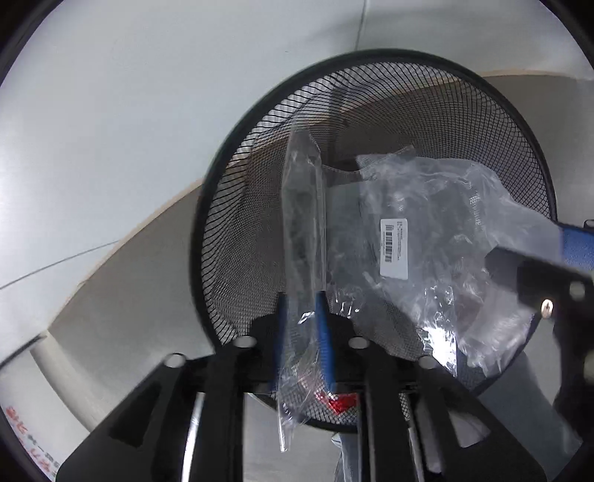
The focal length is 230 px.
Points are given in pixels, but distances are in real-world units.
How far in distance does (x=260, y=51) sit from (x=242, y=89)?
3.1cm

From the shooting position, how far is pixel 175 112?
13.2cm

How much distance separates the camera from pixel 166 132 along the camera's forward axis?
0.138 m

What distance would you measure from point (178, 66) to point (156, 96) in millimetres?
30

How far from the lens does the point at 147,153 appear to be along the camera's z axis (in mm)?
146

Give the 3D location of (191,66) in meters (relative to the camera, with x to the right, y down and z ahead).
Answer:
(-0.069, -0.117, 0.103)

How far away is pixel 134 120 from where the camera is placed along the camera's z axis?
0.121 m

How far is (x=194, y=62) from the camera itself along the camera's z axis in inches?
3.97

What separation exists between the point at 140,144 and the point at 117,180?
49 mm

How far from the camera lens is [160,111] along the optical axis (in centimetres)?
12.7

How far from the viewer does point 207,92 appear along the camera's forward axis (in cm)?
12.5

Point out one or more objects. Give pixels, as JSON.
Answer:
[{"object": "black mesh bin", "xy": [237, 237]}]

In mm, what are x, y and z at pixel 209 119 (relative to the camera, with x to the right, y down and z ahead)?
(-61, -88, 134)

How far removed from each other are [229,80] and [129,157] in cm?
10.8

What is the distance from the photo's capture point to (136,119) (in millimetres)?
120
